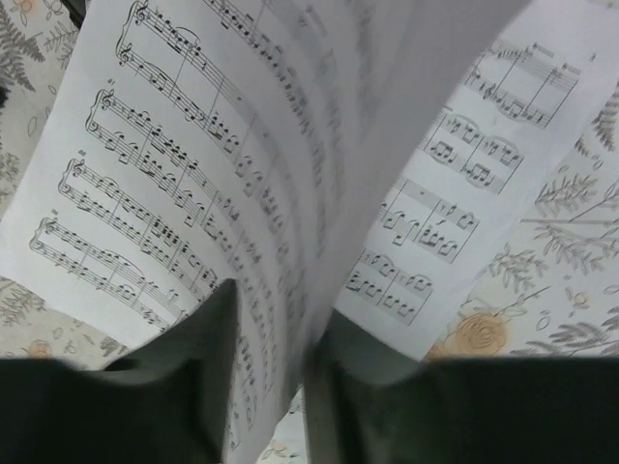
Prompt: Which side edge of the frame is the page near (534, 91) farthest from: left or right?
Response: left

Prompt: The page would fall on which page of a book spread, left or right, if the image is printed mirrored?
Response: left

